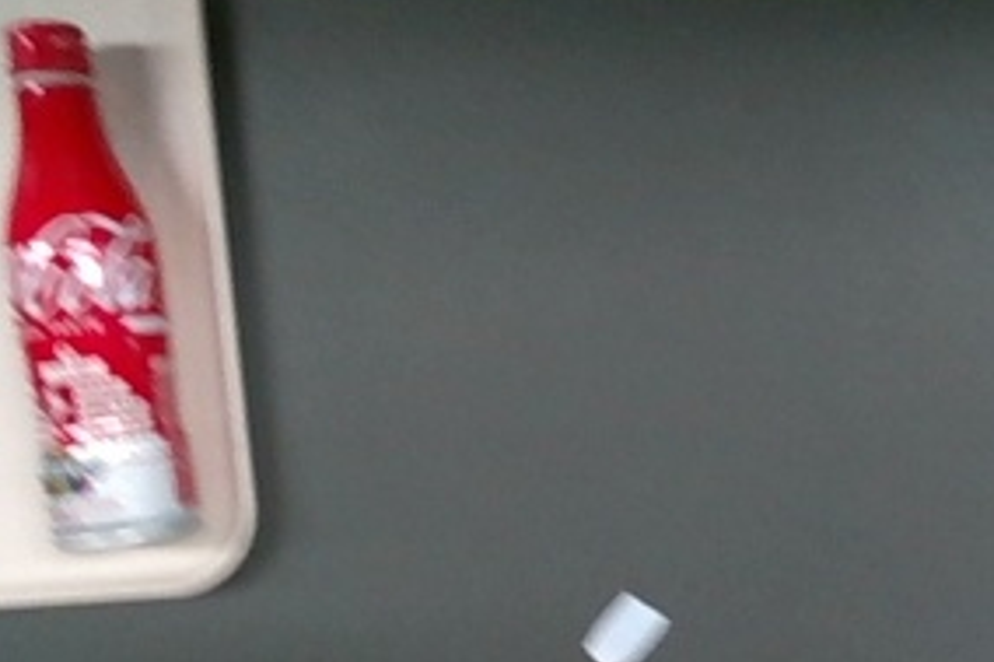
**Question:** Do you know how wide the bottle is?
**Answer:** The estimated width of the bottle is 5.1 centimetres.

